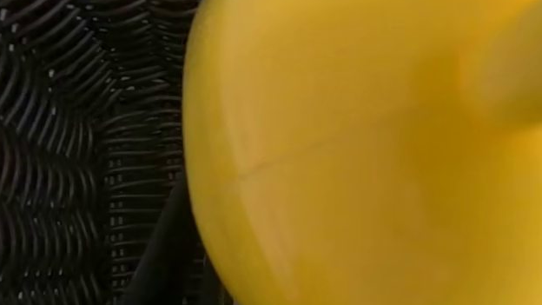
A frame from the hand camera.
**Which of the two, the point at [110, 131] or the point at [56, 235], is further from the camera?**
The point at [110, 131].

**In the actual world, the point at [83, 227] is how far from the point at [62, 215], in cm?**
1.2 cm.

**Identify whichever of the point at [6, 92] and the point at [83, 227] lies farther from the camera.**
The point at [83, 227].

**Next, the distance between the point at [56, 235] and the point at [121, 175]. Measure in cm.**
4.0 cm.

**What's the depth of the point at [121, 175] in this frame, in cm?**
21.8 cm.

